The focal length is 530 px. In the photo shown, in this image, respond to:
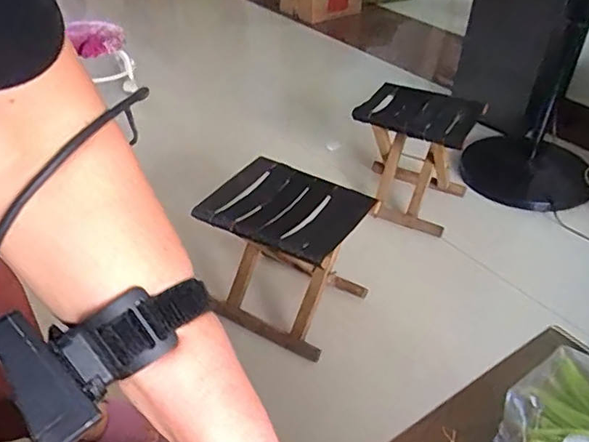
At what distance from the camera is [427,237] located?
1494mm

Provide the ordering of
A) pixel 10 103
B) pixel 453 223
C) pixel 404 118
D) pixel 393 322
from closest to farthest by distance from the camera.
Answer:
pixel 10 103 → pixel 393 322 → pixel 404 118 → pixel 453 223

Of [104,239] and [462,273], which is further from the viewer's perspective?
[462,273]

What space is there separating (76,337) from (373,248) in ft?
4.02

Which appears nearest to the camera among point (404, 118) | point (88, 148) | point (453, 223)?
point (88, 148)

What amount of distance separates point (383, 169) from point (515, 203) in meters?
0.42

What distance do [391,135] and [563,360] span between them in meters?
1.12

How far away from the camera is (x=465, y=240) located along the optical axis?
1.78 m

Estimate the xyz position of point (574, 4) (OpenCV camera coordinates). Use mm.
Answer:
(807, -618, 1543)

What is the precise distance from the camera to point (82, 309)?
265 mm

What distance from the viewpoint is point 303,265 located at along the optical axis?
1.14m

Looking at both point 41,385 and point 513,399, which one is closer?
point 41,385

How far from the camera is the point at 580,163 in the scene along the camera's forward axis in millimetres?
1805

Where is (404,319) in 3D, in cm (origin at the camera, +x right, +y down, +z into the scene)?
(27.7, 24.7, 130.6)

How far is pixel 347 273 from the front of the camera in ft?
4.54

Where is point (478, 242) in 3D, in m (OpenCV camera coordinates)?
(0.616, 0.073, 1.754)

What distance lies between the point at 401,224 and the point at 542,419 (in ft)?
3.82

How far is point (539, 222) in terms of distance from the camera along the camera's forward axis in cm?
160.5

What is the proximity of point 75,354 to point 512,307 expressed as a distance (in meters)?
1.21

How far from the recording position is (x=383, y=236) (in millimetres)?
1496

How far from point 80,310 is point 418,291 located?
1181 mm

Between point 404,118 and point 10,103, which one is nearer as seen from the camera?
point 10,103

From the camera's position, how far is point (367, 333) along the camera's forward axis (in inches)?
49.76
